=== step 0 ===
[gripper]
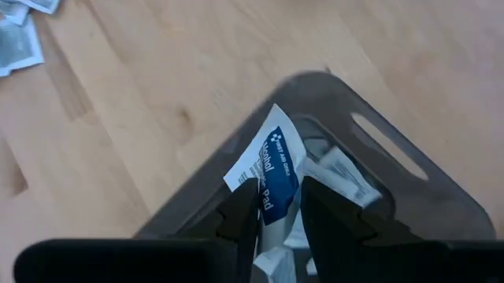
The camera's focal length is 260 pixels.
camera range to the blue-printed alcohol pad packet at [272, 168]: 10 cm.
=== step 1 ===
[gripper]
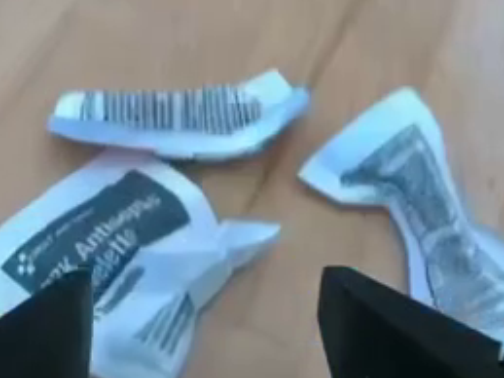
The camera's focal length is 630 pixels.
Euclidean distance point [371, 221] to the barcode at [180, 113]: 5 cm.
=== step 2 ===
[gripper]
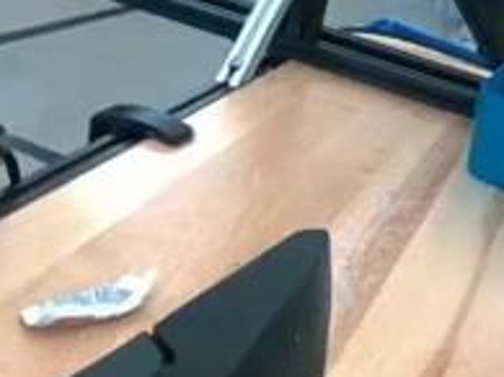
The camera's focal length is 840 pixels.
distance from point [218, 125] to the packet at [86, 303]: 24 cm.
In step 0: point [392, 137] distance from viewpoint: 21 cm.
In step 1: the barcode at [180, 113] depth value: 14 cm.
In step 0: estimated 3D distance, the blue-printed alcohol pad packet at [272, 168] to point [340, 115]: 14 cm.
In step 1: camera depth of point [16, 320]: 8 cm.
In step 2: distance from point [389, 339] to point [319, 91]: 34 cm.
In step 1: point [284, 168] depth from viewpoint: 15 cm.
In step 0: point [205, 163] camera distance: 23 cm.
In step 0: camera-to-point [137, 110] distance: 24 cm.
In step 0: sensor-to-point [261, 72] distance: 22 cm.
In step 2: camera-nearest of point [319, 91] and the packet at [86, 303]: The packet at [86, 303].
